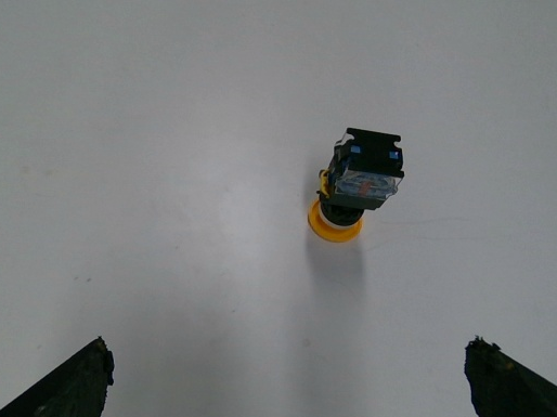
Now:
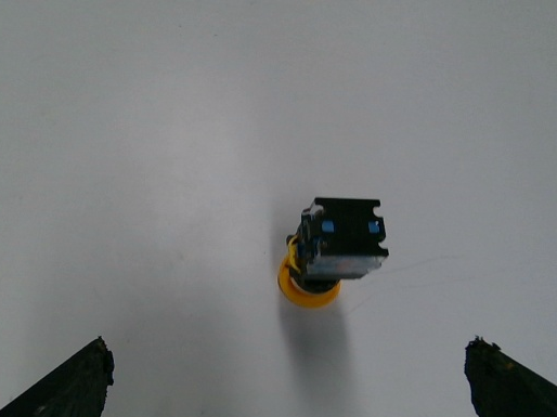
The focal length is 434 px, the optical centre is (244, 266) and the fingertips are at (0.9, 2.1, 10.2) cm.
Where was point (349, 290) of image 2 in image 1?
[369, 232]
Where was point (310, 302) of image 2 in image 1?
[334, 237]
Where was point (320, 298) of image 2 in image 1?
[343, 233]
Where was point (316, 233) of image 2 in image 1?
[346, 154]
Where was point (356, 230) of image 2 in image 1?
[379, 155]
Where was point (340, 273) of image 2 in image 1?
[363, 196]
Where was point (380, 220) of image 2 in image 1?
[399, 151]
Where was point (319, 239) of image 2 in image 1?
[347, 161]
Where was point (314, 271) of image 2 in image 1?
[340, 191]
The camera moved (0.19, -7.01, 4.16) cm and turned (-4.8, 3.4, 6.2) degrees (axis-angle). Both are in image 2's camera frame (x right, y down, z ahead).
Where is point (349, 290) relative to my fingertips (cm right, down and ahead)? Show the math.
In image 1: (369, 232)
Lens distortion: small
Without the rotation = (369, 232) rotated by (4.8, -3.4, -6.2) degrees = (337, 184)
Shift in y = 184 - 290 = -106 px
Pixels from centre = 184 - 266 = -82 px
Depth = (focal length * move down - pixels from centre * move ahead) / shift = (434 * (-7.01) - (-82) * 4.16) / (-106) = (-3042.34 - (-341.12)) / (-106) = -2701.22 / (-106) = 25.5 cm
Right of the camera = (x - centre x) * depth / focal length = (349 - 244) * 25.5 / 434 = 6.2 cm
Down from the camera = (y - centre y) * depth / focal length = (290 - 266) * 25.5 / 434 = 1.4 cm
Offset = (right, down, depth) - fingertips = (6.2, 1.4, 25.5) - (0.9, 2.1, 10.2) = (5.3, -0.7, 15.3) cm
Would closing now pinch that exact spot? no
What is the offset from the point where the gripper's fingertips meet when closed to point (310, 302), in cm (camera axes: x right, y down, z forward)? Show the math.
In image 1: (334, 237)
Lens distortion: small
Without the rotation = (334, 237) rotated by (4.8, -3.4, -6.2) degrees = (303, 193)
Shift in y = 193 - 302 = -109 px
Pixels from centre = 193 - 266 = -73 px
Depth = (focal length * move down - pixels from centre * move ahead) / shift = (434 * (-7.01) - (-73) * 4.16) / (-109) = (-3042.34 - (-303.68)) / (-109) = -2738.66 / (-109) = 25.1 cm
Right of the camera = (x - centre x) * depth / focal length = (310 - 244) * 25.1 / 434 = 3.8 cm
Down from the camera = (y - centre y) * depth / focal length = (302 - 266) * 25.1 / 434 = 2.1 cm
Offset = (right, down, depth) - fingertips = (3.8, 2.1, 25.1) - (0.9, 2.1, 10.2) = (2.9, 0.0, 14.9) cm
Would closing now pinch that exact spot? no
